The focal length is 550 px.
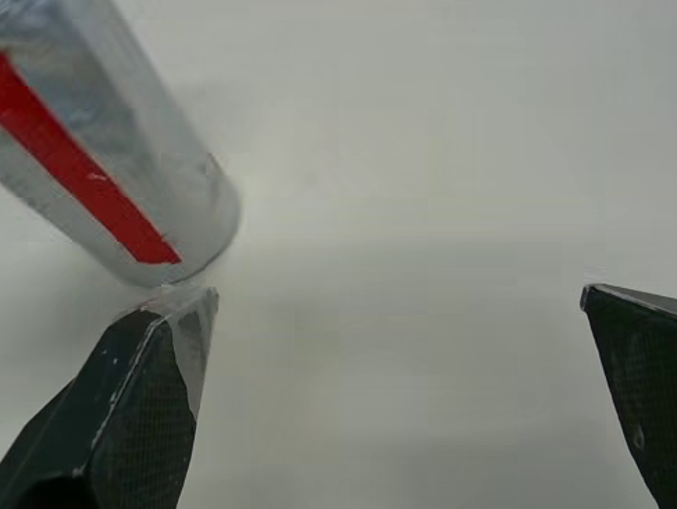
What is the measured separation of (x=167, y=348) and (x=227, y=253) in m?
0.08

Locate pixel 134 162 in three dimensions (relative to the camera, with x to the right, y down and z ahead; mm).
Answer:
(-47, -21, 125)

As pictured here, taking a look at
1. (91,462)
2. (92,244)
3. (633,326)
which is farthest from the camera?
(92,244)

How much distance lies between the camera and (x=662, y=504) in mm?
75

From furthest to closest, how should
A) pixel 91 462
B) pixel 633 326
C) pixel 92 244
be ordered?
pixel 92 244
pixel 633 326
pixel 91 462

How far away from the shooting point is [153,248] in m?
0.15

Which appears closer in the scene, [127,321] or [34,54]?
[127,321]

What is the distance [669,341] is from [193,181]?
0.371ft

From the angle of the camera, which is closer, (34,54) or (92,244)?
(34,54)

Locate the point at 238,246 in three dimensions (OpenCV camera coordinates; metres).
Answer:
(-0.029, -0.002, 0.157)

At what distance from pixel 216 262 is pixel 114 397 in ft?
0.31

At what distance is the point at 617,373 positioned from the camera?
0.09 meters

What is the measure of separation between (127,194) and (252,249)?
38 millimetres

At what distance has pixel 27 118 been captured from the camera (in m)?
0.11

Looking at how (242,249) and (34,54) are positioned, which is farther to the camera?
(242,249)

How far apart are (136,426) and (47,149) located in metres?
0.07

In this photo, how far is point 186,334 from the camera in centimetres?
8.3

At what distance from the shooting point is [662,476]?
0.08 m

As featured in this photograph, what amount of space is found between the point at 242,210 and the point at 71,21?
7.5 centimetres

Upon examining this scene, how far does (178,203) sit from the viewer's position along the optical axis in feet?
0.46

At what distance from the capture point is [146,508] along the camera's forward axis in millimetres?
65

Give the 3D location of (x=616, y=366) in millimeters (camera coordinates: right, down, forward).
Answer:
(46, 18, 89)

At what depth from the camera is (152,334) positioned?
0.07 metres
